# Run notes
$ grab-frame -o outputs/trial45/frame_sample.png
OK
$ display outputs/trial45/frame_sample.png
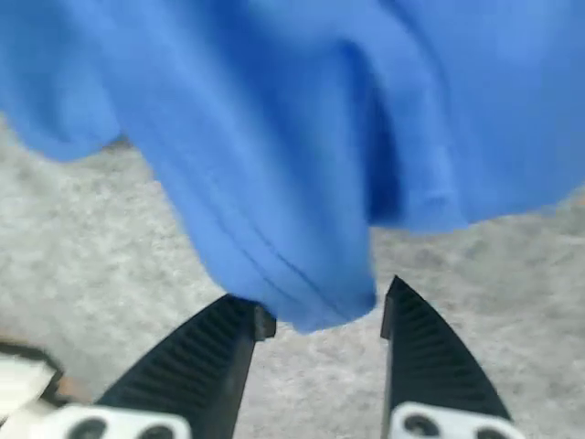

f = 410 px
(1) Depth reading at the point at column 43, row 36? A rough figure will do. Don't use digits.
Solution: Eleven centimetres.
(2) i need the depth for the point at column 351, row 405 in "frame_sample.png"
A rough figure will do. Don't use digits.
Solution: Twenty centimetres.
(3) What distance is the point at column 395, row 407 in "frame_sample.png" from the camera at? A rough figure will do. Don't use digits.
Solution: Eight centimetres.
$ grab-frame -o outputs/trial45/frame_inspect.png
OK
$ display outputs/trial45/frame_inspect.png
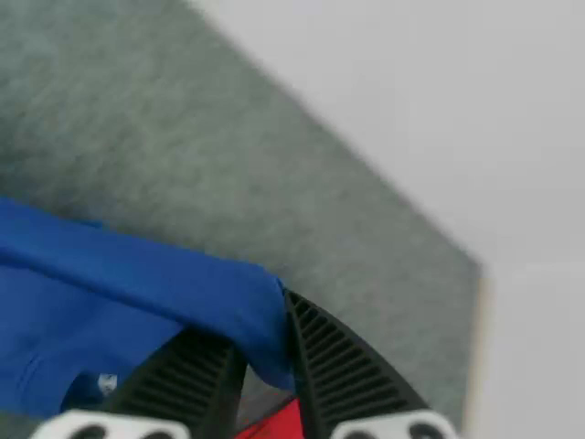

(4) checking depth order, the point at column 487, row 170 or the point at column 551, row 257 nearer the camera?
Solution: The point at column 487, row 170.
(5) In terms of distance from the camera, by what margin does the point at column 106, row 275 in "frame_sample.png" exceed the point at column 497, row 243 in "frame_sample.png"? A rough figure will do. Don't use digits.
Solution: Four centimetres.
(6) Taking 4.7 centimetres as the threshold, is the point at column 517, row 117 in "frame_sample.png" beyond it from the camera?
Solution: Yes.
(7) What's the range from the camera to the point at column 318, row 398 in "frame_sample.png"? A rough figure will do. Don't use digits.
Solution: Twenty centimetres.
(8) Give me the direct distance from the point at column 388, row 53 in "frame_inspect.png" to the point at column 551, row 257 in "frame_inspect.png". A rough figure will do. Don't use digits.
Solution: Thirty centimetres.
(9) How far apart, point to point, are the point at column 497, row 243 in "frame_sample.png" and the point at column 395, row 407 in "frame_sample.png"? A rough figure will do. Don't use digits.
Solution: Eight centimetres.
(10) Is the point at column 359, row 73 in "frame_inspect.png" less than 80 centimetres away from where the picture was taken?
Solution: Yes.
